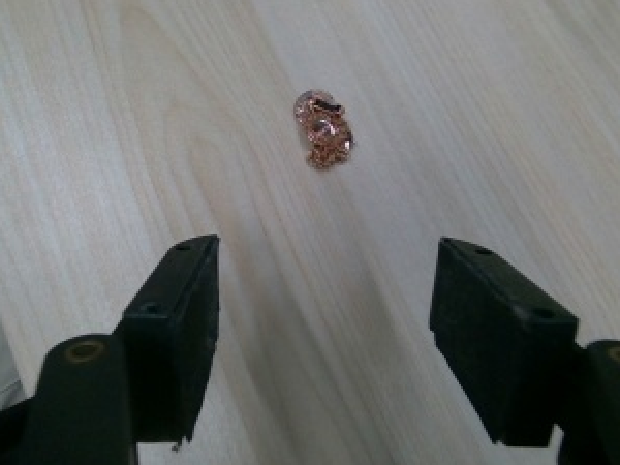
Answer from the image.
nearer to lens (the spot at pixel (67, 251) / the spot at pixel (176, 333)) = The spot at pixel (176, 333).
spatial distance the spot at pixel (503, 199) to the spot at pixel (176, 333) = 10.9 cm.
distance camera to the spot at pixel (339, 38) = 14.4 cm.
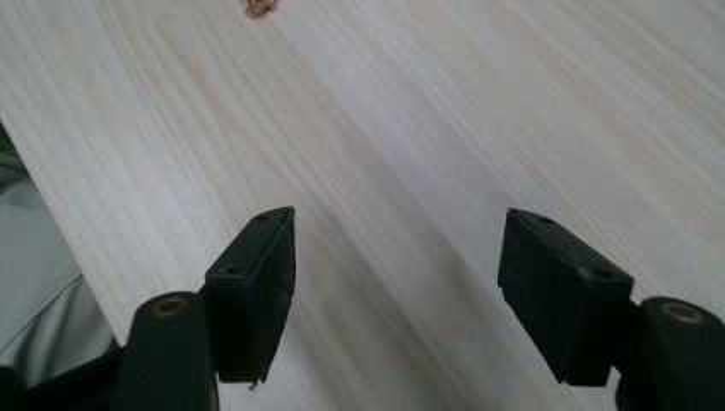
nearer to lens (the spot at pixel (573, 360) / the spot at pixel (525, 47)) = The spot at pixel (573, 360).
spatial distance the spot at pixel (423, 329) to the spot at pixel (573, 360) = 5.6 cm.
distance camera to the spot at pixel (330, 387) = 11.7 cm.
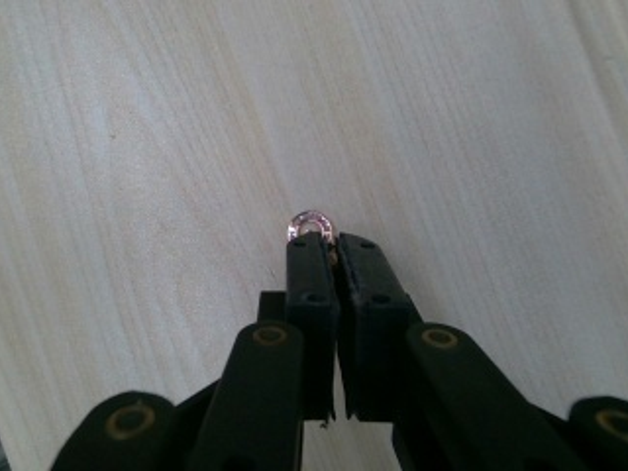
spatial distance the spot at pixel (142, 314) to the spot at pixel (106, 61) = 7.4 cm.
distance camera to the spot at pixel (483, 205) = 12.0 cm.
